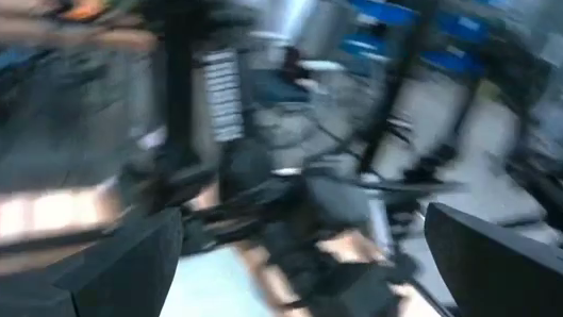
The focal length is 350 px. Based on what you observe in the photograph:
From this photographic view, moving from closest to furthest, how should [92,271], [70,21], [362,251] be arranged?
1. [92,271]
2. [362,251]
3. [70,21]

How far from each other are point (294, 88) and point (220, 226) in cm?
182.7

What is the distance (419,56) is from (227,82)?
1.173ft

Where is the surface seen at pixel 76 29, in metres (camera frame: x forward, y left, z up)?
(1.420, 0.868, 0.546)

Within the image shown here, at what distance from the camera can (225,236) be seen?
1.845ft

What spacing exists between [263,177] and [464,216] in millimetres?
284

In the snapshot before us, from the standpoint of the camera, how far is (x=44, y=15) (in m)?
1.46

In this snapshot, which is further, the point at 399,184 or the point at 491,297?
the point at 399,184

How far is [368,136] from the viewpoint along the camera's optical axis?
63.4 cm

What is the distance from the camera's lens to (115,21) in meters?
1.61

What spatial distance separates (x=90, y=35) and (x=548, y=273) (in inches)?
66.65

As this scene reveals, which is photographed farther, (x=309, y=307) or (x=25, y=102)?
(x=25, y=102)

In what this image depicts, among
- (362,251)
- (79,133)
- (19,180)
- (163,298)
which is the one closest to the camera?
(163,298)

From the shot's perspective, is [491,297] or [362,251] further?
[362,251]

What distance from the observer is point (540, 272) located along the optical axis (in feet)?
0.22

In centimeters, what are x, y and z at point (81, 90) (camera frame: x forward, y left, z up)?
(232.0, 137.9, 46.5)

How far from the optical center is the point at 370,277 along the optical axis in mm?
307

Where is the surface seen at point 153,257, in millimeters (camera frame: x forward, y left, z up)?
(86, 32, -25)

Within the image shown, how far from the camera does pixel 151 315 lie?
0.09 m

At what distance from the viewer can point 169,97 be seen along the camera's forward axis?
1.382 feet

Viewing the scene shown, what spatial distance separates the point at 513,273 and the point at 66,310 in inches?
3.42

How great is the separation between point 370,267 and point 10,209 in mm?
548

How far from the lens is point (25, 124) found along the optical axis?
6.820ft
